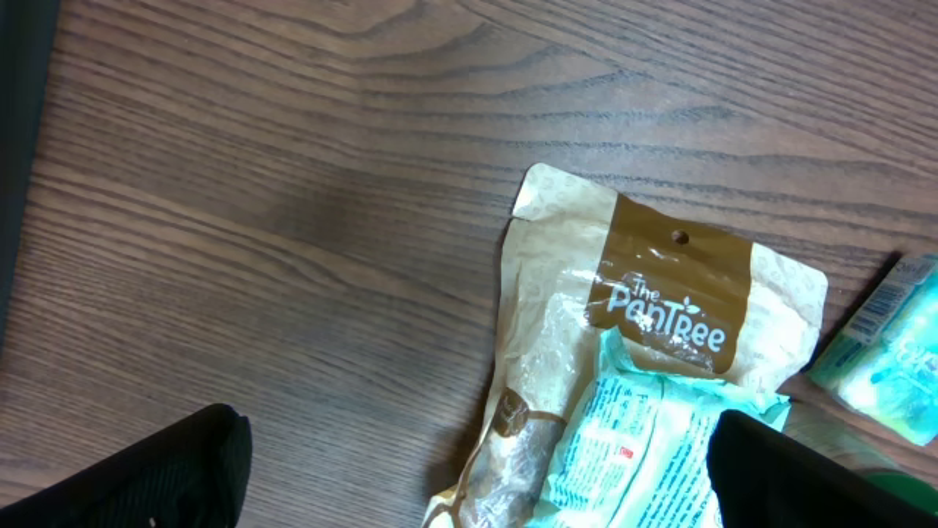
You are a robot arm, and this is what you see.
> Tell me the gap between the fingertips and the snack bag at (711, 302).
15.7 cm
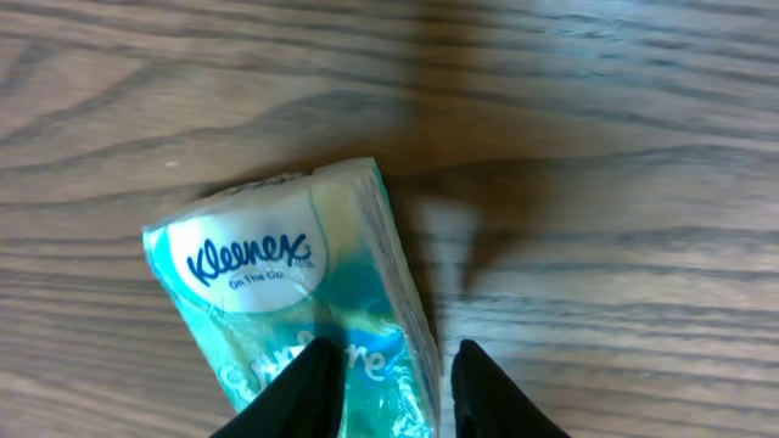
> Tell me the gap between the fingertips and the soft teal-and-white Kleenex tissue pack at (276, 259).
3.6 cm
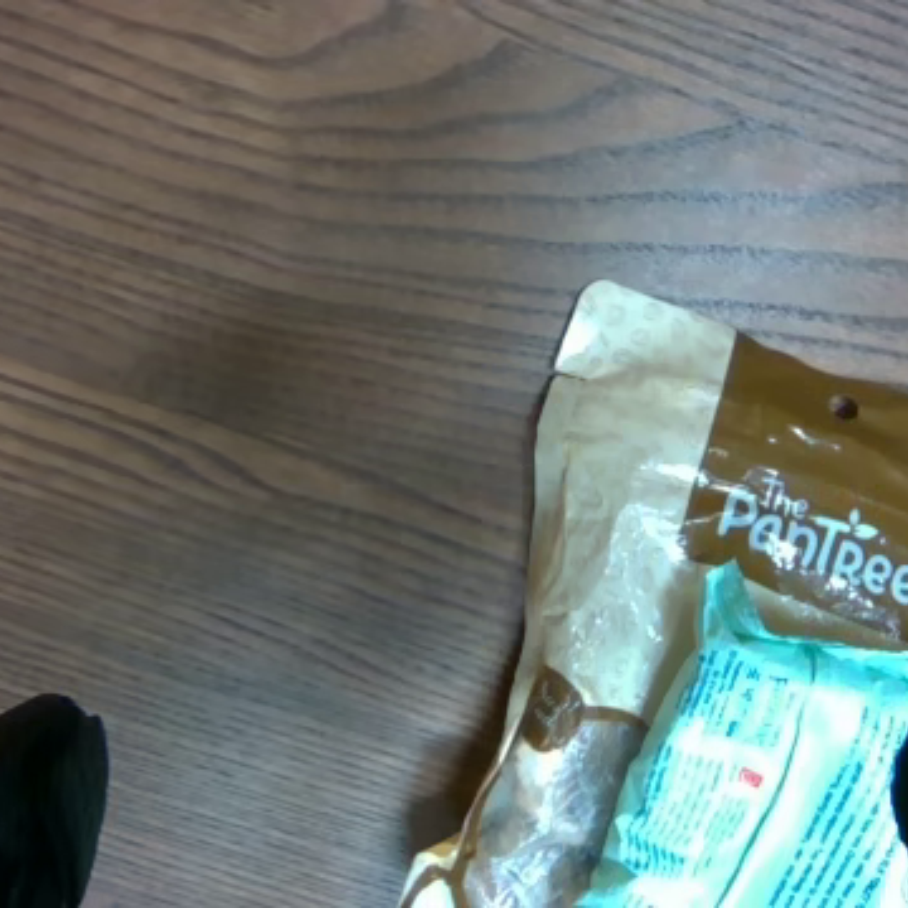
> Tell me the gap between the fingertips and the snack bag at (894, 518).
15.7 cm
